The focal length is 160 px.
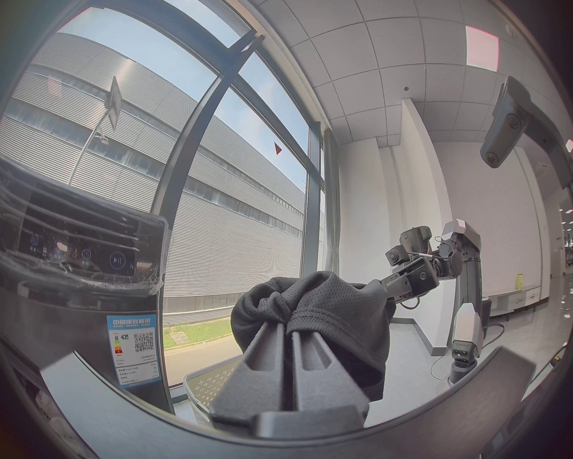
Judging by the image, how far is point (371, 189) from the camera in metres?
1.876

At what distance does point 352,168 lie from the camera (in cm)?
204.1

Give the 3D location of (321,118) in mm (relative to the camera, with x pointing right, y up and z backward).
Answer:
(469, 1469, -1773)

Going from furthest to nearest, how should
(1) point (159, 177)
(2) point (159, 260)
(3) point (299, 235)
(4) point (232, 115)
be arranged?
1. (3) point (299, 235)
2. (4) point (232, 115)
3. (1) point (159, 177)
4. (2) point (159, 260)

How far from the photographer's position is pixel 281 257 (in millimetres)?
1229

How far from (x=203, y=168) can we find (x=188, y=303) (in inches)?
25.59

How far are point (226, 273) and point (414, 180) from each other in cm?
236.7

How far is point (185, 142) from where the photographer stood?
1.792 ft

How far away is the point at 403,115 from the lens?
1480mm

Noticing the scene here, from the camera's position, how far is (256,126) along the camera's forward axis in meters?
0.984

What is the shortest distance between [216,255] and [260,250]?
0.326 metres

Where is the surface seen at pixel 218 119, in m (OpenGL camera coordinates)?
(-0.383, 0.617, -0.725)

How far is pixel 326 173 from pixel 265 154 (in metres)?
1.013

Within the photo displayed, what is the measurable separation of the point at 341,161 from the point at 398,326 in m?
2.368

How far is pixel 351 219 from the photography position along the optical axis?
1931 mm

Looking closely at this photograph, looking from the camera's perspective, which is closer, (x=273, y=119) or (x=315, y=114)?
(x=273, y=119)

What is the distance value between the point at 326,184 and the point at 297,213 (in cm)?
67.7

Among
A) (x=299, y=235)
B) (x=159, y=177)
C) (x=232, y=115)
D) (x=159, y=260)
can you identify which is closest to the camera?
(x=159, y=260)

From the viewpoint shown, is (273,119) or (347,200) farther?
(347,200)

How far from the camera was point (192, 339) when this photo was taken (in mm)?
599

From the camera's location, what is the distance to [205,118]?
2.037 feet

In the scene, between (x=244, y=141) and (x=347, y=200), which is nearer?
(x=244, y=141)

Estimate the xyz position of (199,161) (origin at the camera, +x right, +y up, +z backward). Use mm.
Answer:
(-422, 328, -664)
